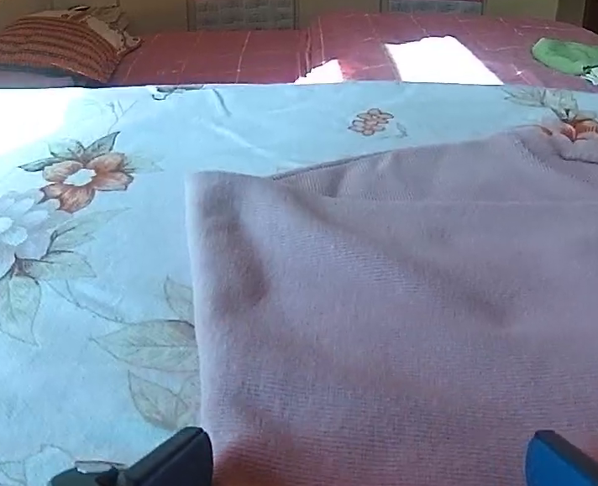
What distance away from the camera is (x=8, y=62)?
4.647ft

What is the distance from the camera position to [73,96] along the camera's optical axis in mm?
434

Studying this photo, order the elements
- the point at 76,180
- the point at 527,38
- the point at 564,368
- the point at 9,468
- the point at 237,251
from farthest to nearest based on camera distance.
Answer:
the point at 527,38
the point at 76,180
the point at 237,251
the point at 564,368
the point at 9,468

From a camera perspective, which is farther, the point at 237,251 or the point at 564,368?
the point at 237,251

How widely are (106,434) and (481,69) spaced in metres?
1.316

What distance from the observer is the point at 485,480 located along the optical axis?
0.158 meters

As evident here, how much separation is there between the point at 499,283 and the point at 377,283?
4.8cm

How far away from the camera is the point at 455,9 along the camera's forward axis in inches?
93.18

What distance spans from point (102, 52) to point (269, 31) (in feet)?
1.775

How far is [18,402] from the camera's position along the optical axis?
0.191 meters

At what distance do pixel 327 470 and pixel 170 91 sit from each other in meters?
0.341

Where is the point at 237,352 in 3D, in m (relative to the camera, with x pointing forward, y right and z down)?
(0.203, -0.021, 0.036)

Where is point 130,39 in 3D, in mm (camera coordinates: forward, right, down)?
(1781, -518, -618)

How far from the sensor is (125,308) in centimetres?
23.1

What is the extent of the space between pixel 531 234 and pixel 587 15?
304.6cm

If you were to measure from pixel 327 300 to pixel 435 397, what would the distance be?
0.192 feet

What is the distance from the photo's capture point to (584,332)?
205 mm

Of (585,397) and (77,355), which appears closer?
(585,397)

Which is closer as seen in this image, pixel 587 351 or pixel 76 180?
pixel 587 351

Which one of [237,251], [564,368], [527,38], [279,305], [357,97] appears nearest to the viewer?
[564,368]

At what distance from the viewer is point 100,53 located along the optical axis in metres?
1.553

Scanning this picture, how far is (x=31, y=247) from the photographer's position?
0.268 meters

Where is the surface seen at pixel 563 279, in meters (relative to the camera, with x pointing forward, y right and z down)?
(0.233, 0.105, 0.014)
